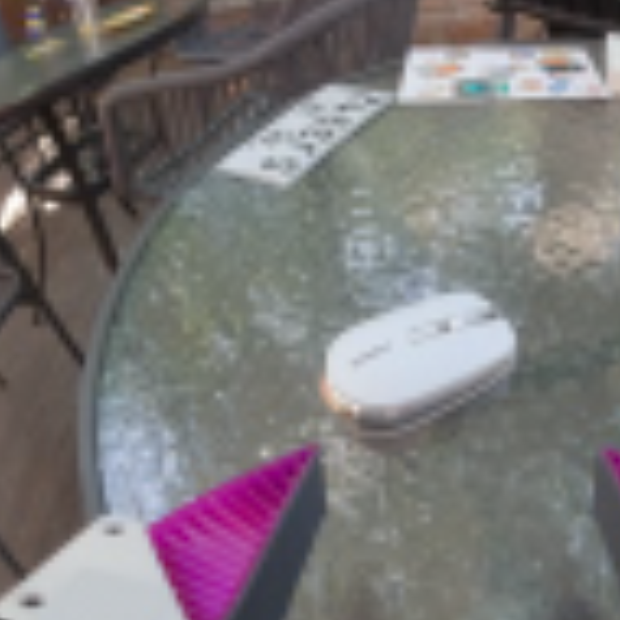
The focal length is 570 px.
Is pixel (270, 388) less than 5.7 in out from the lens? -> no
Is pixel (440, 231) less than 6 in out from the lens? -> no
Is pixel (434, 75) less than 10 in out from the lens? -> no
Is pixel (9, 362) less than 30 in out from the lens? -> no
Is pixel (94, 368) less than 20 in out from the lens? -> yes
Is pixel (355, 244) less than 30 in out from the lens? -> yes
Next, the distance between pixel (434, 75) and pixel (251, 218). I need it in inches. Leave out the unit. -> 11.0
